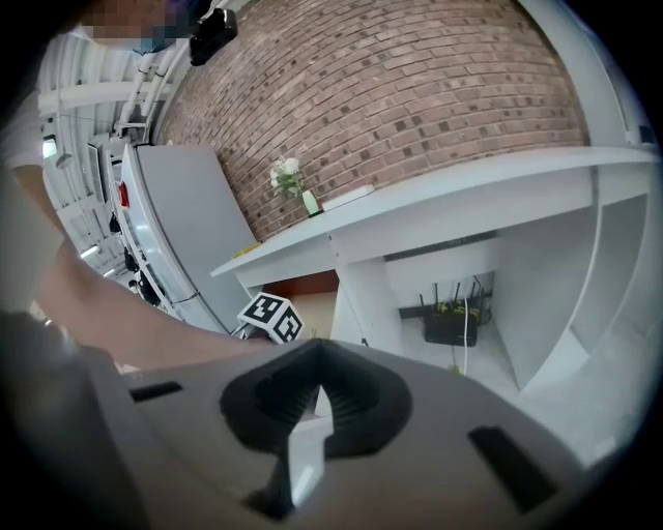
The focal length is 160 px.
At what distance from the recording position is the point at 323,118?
0.56 m

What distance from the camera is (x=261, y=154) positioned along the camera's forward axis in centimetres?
72.9

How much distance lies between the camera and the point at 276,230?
0.94 metres

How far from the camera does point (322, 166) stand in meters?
0.67

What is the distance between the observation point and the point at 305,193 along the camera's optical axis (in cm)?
69.7

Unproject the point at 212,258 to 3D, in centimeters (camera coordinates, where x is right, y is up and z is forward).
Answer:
(-56.7, 2.6, 67.1)

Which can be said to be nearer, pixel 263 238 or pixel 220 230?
pixel 220 230

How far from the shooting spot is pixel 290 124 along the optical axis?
610mm

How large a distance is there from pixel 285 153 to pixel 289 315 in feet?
2.65

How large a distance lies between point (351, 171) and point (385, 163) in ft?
0.51

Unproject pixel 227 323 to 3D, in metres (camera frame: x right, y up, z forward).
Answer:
(-0.489, -0.294, 0.659)

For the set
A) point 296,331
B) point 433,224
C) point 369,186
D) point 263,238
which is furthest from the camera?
point 263,238

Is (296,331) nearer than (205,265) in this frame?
Yes

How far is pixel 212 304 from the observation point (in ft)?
2.04

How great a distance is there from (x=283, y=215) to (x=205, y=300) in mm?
604

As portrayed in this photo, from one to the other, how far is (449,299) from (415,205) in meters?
0.77

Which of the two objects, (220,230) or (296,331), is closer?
(296,331)

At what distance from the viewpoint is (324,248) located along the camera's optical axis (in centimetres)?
25.6

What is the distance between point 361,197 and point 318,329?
1.330 feet

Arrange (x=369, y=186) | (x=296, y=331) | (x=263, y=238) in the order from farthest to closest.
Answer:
(x=263, y=238)
(x=369, y=186)
(x=296, y=331)

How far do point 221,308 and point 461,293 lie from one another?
1.19 m

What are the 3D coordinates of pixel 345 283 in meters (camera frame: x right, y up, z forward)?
(0.034, -0.037, 0.290)

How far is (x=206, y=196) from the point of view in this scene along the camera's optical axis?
0.68 meters
